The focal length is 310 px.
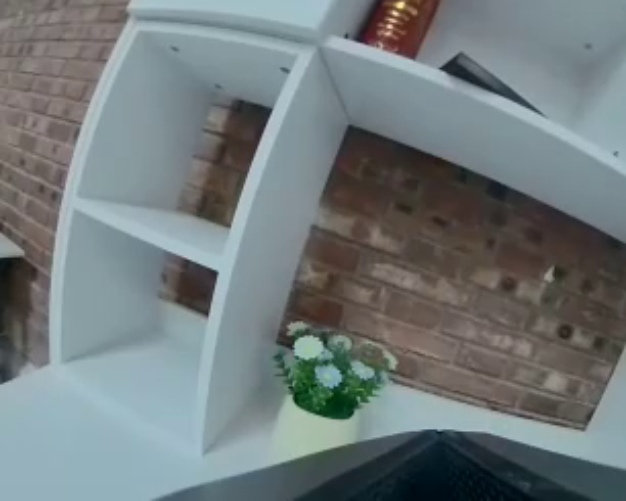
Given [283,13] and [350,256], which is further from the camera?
[350,256]

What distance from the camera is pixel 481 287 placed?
53.9 centimetres

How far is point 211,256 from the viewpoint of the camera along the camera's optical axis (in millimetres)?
347

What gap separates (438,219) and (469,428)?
419 mm

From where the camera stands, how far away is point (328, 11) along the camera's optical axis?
0.293 meters

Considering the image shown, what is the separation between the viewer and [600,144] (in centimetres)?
31.3

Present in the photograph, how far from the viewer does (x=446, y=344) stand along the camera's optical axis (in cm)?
56.0

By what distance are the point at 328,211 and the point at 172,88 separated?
341mm

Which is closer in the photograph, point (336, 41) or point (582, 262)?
point (336, 41)

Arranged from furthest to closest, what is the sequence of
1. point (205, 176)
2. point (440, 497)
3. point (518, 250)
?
point (205, 176) → point (518, 250) → point (440, 497)

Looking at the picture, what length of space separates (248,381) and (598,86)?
770 millimetres

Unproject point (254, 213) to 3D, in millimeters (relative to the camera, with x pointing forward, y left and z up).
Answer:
(347, 62, 39)

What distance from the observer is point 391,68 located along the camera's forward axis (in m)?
0.297

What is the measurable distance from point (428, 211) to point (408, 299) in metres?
0.180

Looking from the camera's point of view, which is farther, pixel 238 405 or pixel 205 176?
pixel 205 176

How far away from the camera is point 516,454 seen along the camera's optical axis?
64 millimetres

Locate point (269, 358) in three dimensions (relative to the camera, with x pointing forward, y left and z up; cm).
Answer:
(55.0, 8.4, -18.9)

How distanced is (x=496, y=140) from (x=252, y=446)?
0.528 meters

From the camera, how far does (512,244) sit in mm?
520

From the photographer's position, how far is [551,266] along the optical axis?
495 millimetres

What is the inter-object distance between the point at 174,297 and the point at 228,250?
0.452 meters

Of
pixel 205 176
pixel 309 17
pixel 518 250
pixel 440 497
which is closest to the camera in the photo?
pixel 440 497

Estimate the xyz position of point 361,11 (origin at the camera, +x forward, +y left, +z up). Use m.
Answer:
(0.353, -0.038, 0.307)
